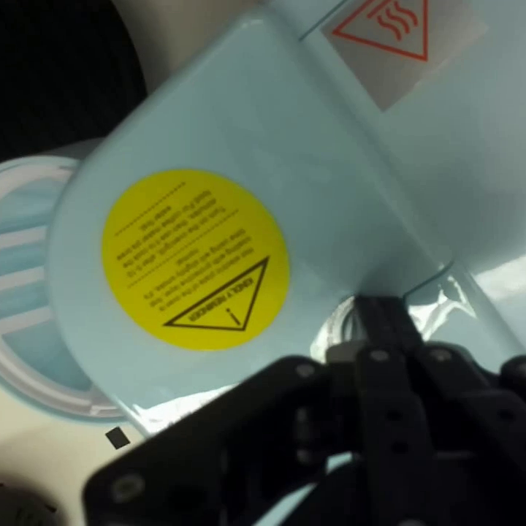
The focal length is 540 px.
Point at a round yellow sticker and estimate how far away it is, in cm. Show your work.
Location: (198, 258)
Edge pixels: (102, 260), (288, 260)
Size in pixels = 288 - 102 = 186 px
Real size ≈ 6.4 cm
Distance from the camera = focal length · real size / size in pixels = 540 · 6.4 / 186 = 18.6 cm
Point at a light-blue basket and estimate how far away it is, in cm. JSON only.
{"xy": [19, 281], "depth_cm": 23.5}
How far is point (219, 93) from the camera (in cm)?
15.7
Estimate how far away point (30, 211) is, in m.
0.22
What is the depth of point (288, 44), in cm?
15.1
